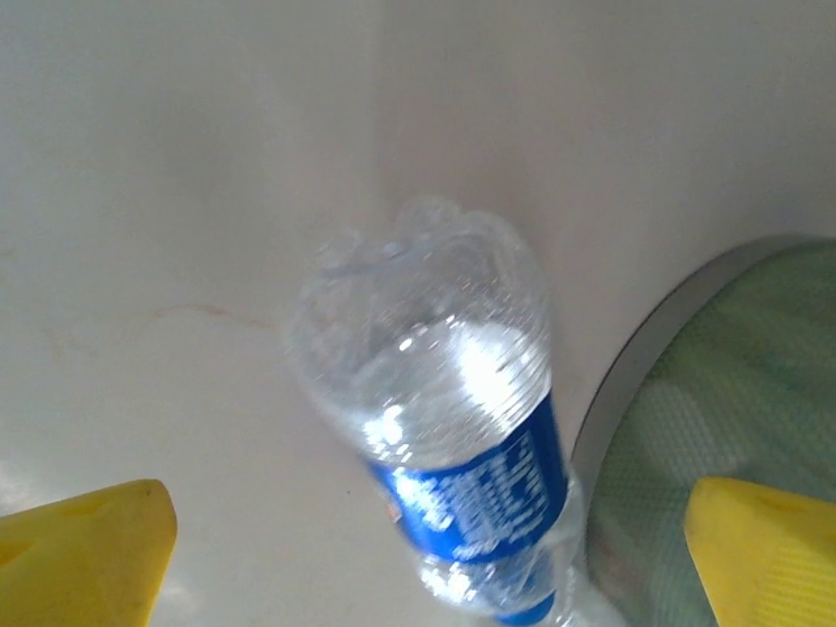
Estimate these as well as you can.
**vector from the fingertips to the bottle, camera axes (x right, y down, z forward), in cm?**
[-0.1, -3.0, 1.8]

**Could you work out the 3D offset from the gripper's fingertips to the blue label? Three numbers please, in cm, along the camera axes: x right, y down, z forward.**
[1.3, 1.3, 3.2]

